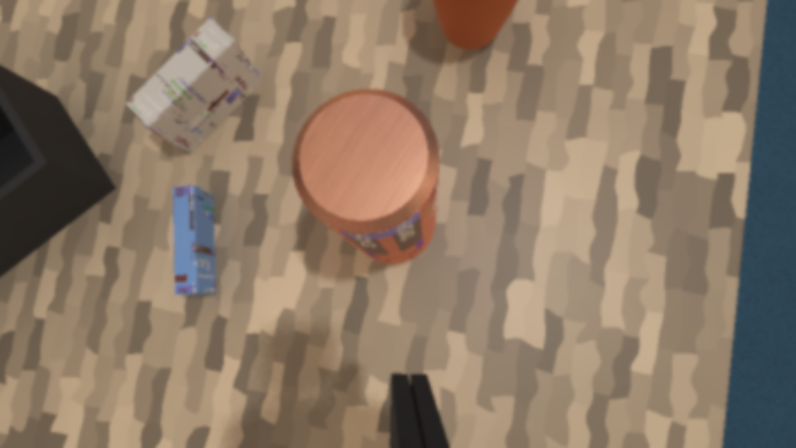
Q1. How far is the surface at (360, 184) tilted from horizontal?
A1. 0 degrees.

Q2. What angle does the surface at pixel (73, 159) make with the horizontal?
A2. 90 degrees.

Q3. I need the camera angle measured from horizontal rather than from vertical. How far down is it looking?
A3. 79 degrees.

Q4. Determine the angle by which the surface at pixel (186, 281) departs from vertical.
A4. 89 degrees.

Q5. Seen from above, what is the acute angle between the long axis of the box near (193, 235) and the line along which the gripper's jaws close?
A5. 85 degrees.

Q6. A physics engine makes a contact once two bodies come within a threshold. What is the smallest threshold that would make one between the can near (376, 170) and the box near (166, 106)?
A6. 10.6 centimetres.

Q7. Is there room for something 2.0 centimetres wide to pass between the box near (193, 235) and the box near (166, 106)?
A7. Yes.

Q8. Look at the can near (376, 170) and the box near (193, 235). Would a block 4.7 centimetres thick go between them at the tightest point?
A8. Yes.

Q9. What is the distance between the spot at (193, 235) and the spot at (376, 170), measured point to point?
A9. 16.5 centimetres.

